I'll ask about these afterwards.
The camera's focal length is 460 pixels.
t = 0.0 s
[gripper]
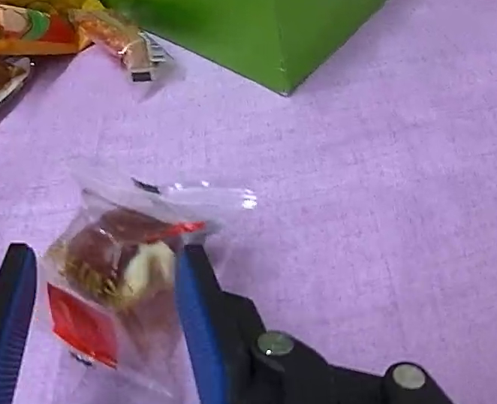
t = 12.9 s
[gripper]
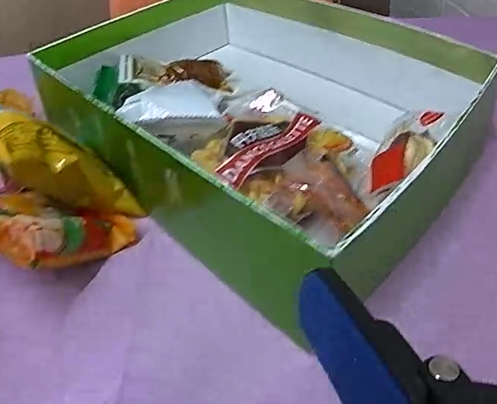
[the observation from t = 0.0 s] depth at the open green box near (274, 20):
0.17 meters
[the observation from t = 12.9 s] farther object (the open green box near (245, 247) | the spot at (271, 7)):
the spot at (271, 7)
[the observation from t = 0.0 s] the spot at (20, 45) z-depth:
0.20 meters
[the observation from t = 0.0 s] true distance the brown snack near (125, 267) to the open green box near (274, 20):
0.11 meters
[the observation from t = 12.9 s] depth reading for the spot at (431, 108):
0.32 meters
